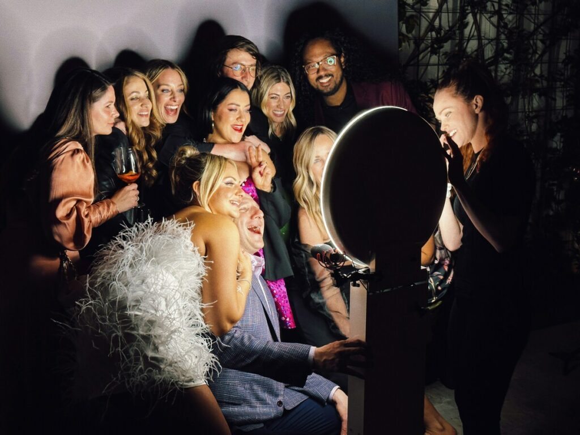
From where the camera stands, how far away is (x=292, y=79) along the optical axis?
2596 mm

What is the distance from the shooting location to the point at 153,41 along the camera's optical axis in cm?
211

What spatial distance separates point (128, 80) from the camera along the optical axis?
2049 millimetres

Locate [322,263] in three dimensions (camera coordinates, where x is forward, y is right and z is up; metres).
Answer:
(2.20, 0.13, -0.18)

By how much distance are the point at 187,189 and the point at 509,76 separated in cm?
282

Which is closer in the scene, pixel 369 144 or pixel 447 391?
pixel 369 144

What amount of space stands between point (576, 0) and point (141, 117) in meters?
3.49

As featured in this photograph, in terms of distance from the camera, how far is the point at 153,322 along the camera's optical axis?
1.90 meters

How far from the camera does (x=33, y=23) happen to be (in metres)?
1.85

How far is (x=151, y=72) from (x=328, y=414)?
1.62 meters

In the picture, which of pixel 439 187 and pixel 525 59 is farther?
pixel 525 59

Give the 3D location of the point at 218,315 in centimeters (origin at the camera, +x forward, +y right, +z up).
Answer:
(216, -28, -38)

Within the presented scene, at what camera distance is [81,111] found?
1.93m

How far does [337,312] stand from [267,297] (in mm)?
549

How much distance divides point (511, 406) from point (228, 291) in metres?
2.24

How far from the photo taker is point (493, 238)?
2477 millimetres

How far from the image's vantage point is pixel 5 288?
72.8 inches

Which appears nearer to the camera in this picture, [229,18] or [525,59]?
[229,18]

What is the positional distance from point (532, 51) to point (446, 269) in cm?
185

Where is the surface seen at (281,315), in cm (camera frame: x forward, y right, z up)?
(268, -4, -47)

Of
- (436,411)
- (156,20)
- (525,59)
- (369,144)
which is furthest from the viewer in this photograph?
(525,59)

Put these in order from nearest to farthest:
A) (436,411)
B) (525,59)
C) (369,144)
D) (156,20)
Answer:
(369,144) → (156,20) → (436,411) → (525,59)

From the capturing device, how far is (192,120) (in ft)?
7.39
